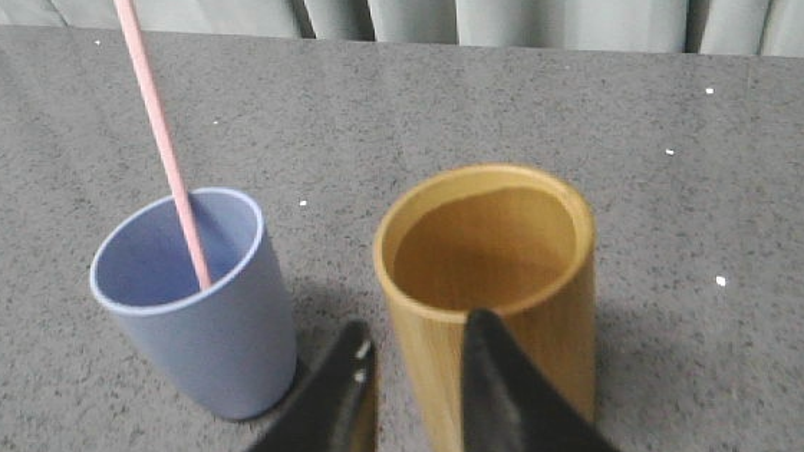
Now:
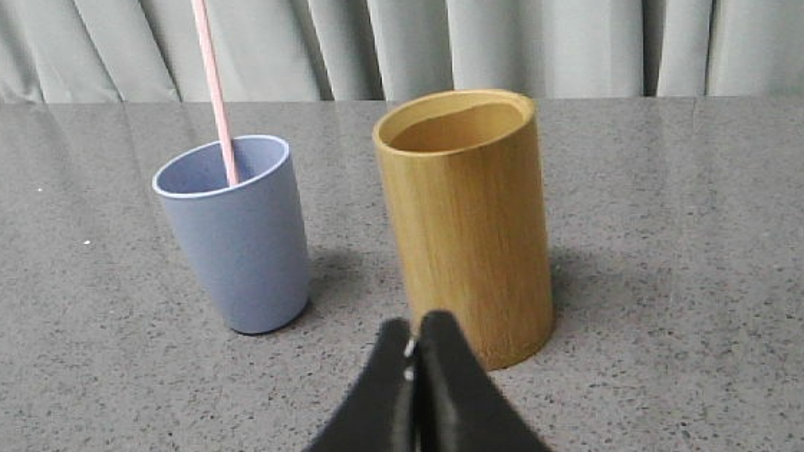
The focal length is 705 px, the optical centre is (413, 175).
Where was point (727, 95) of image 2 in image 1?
[787, 55]
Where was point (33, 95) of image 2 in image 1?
out of view
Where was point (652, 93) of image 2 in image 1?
[696, 46]
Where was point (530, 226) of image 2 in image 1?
[580, 366]
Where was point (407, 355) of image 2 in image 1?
on the gripper
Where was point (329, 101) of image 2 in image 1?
[310, 39]
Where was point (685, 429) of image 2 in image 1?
out of view
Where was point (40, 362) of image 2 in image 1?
out of view
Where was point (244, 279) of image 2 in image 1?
[218, 381]
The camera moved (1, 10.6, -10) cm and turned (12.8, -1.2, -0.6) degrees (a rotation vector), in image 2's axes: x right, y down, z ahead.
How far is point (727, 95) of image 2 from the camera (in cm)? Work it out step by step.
In image 1: (787, 55)
Lens distortion: small
With the camera's turn undone = (787, 55) rotated by (-12.8, 1.2, 0.6) degrees = (802, 217)
Parallax in y = 217 - 95 = 122 px
Pixels from centre = 217 - 175 = 42 px
Depth = (focal length * move down - pixels from centre * move ahead) / parallax = (705 * 10.6 - 42 * (-10)) / 122 = (7473 - (-420)) / 122 = 7893 / 122 = 64.7 cm
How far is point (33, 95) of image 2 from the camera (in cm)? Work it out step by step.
In image 1: out of view, so can't triangulate
Depth by eye ~ 98.4 cm
